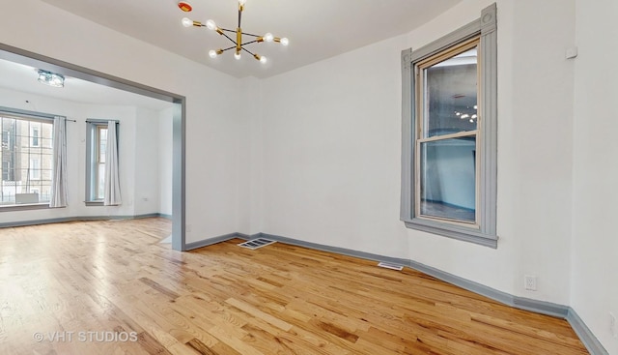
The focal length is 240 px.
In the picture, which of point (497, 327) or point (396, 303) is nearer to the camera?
point (497, 327)

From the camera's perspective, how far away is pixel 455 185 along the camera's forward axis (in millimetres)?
2699

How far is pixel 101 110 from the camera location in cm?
639

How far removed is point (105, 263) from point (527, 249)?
4718mm

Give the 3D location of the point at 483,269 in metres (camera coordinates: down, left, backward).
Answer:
(0.89, -1.69, -2.33)

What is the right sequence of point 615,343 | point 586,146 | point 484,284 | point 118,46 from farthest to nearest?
point 118,46
point 484,284
point 586,146
point 615,343

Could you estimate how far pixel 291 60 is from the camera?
3.75 meters

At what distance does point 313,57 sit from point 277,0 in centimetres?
128

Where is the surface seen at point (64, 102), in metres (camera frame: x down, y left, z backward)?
(-1.89, 6.13, -6.00)

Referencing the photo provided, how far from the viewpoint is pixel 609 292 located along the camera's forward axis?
1.47 metres

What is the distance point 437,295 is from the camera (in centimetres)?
234

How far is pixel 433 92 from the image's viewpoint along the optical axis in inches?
115

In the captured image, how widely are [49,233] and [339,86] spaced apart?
6.28 m

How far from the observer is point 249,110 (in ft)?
14.7

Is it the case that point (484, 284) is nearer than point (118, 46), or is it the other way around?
point (484, 284)

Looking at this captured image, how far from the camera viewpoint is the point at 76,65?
2.67 metres

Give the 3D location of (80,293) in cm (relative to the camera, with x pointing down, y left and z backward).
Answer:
(113, 224, -234)

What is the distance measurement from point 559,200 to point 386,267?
5.86ft

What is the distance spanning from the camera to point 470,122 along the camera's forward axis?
252 cm

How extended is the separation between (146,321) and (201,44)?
3310 mm

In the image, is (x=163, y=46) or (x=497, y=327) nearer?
(x=497, y=327)

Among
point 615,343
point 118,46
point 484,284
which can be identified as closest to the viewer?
point 615,343

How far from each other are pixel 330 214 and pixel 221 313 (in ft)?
6.79
